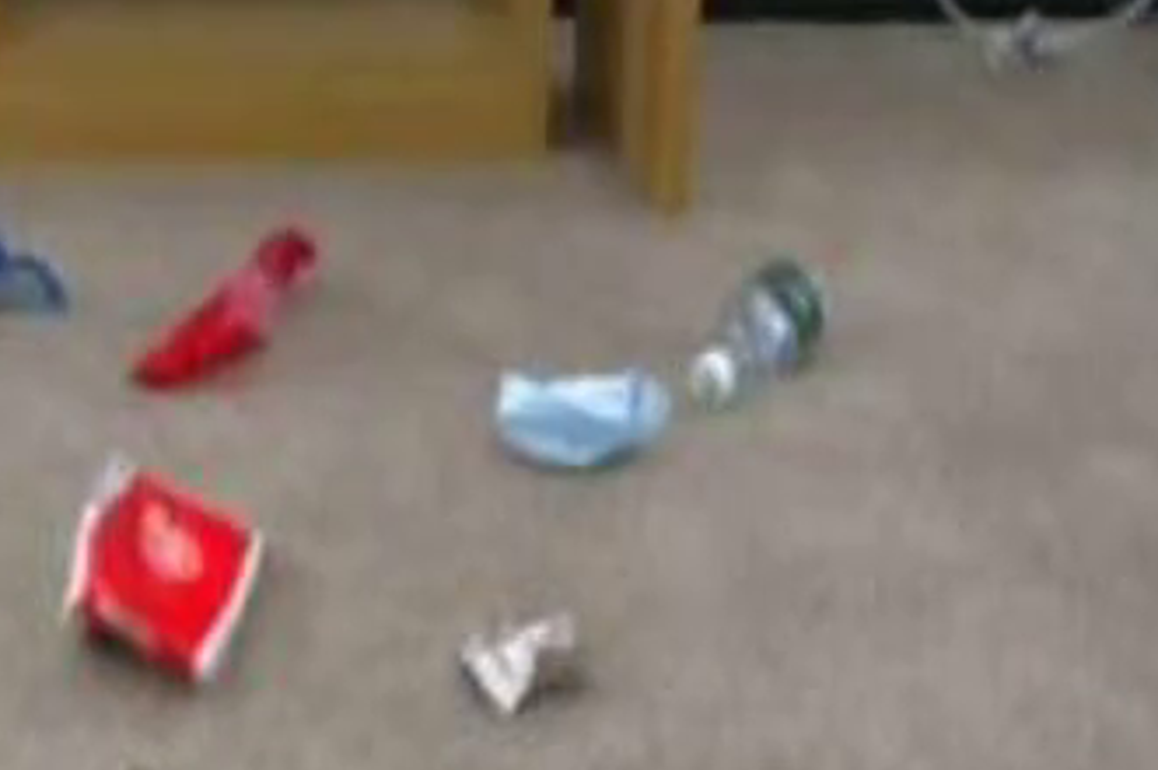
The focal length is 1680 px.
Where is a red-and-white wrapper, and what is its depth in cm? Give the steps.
Pixel: (169, 561)
Endpoints: (77, 533), (241, 612)
Apparent span = √((241 - 77)² + (612 - 533)²) = 182 px
Actual span ≈ 10.1 cm
Distance = focal length · actual span / apparent span = 1680 · 10.1 / 182 = 93.2 cm
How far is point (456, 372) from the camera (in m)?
1.32
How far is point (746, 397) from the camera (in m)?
1.31
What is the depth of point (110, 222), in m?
1.55
